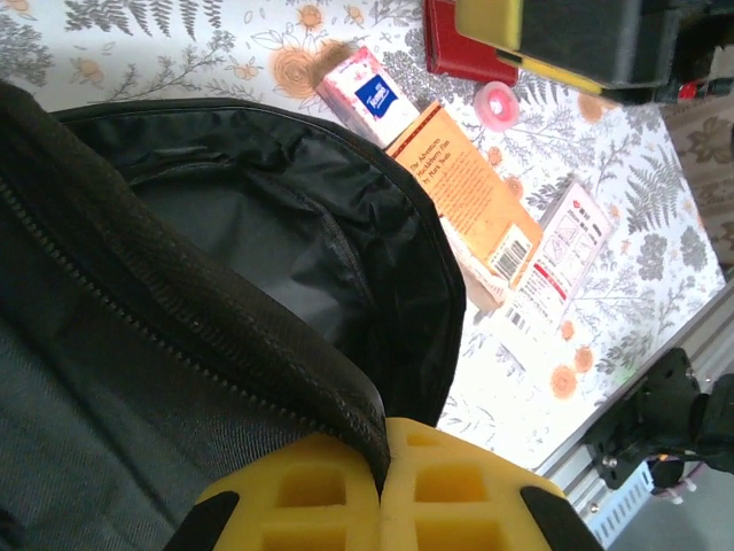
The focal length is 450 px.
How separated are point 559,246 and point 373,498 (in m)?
0.466

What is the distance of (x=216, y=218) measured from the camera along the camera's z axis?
1.045ft

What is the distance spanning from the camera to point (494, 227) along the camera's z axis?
0.423 metres

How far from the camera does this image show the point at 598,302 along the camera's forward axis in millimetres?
508

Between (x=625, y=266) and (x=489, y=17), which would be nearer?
(x=489, y=17)

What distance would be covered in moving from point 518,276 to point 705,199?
431 millimetres

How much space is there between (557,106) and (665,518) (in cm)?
49.9

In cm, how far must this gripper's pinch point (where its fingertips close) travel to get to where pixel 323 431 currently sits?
2.2

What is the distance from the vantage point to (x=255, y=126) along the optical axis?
11.33 inches

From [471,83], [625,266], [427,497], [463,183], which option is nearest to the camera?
[427,497]

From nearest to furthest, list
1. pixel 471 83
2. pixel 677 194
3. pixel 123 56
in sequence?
pixel 123 56 → pixel 471 83 → pixel 677 194

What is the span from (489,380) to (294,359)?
1.278 feet

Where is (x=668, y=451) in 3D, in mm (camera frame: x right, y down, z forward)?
(325, 192, 484)

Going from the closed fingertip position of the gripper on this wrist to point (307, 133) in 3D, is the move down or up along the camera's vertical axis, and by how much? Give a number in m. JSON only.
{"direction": "up", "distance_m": 0.128}

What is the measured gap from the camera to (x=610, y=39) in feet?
0.436

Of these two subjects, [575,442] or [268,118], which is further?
[575,442]

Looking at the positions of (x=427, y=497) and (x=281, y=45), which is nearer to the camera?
(x=427, y=497)

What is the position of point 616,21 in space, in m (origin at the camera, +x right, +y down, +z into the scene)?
(0.073, -0.075, 0.131)

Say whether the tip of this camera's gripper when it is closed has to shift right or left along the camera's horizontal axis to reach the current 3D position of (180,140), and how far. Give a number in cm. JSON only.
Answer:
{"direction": "left", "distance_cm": 12.5}

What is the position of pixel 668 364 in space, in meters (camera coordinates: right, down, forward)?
(0.360, 0.107, 0.536)

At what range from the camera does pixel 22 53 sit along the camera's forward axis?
0.964ft

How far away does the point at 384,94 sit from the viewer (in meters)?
0.378

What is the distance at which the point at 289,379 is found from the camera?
2.85 inches

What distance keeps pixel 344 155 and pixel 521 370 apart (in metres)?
0.285

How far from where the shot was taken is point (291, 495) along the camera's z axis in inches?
2.84

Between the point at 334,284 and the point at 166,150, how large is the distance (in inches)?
5.88

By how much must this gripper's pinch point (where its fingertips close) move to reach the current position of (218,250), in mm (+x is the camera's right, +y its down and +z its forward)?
(-110, -52, 222)
